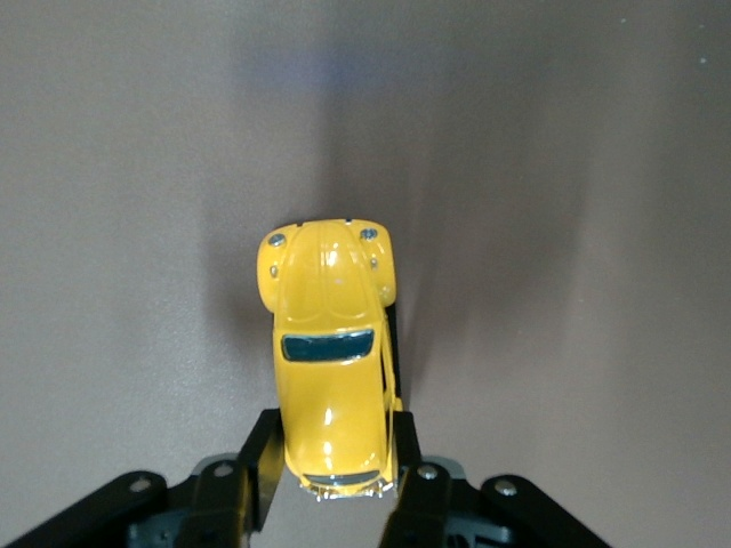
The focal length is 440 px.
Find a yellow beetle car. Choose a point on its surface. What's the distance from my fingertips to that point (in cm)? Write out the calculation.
Where the fingertips would meet: at (339, 436), depth: about 16.4 cm
Yellow beetle car: at (326, 273), depth: about 14.6 cm
Forward = object depth - fingertip depth = 14.6 - 16.4 = -1.8 cm
Right of the fingertips: about -0.3 cm
Down from the fingertips: about -6.1 cm
Total distance = sqrt(forward^2 + right^2 + down^2) = sqrt((-1.8)^2 + (-0.3)^2 + (-6.1)^2) = 6.4 cm
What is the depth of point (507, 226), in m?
0.176
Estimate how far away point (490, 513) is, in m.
0.104
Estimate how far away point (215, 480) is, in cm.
11.2
